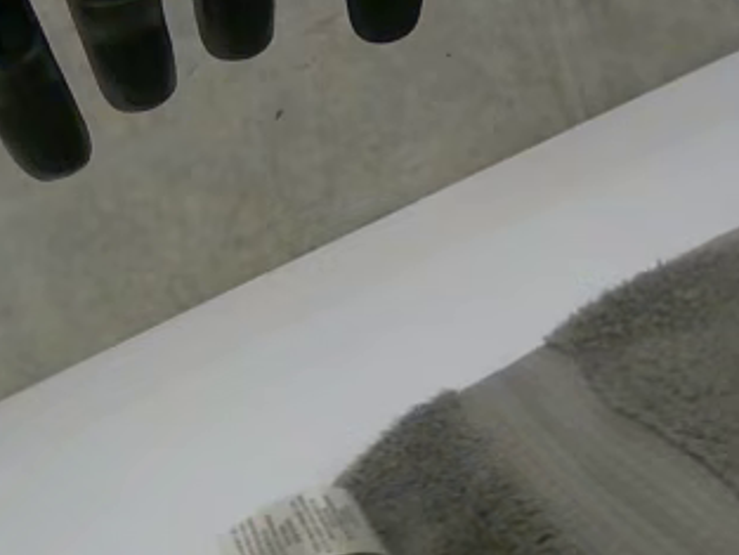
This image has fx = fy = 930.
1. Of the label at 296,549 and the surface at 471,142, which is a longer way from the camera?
the surface at 471,142
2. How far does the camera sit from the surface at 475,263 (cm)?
53.6 centimetres
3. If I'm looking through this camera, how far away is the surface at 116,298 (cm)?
70.2 centimetres
